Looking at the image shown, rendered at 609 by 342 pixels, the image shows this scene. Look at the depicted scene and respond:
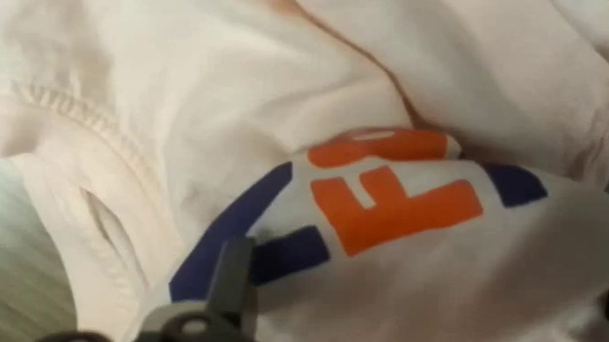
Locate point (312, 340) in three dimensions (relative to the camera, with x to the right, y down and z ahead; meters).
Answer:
(0.002, 0.035, 0.139)

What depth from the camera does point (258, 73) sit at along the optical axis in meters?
0.174

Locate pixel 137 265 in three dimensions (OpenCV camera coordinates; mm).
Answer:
(-51, 29, 203)

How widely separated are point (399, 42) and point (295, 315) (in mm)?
71

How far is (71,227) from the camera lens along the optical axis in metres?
0.201

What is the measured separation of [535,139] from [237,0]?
89mm

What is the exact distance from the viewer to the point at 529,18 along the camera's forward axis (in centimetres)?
17.1

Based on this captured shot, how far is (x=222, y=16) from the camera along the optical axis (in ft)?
0.554

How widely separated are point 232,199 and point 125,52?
0.049m

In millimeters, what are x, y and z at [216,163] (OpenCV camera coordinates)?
(-24, -2, 182)

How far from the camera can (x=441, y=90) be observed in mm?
170

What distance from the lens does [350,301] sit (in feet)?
0.462

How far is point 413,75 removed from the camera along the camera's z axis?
16.7 cm

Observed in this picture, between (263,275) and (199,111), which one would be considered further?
(199,111)

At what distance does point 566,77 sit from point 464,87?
0.097 ft

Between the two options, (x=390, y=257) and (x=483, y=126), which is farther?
(x=483, y=126)

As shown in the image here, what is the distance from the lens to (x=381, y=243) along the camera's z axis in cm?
14.4

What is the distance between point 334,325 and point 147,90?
0.088 m

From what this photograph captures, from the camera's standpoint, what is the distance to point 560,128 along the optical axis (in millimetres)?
184

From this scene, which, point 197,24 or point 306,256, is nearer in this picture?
point 306,256

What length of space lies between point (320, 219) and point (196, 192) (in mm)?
47
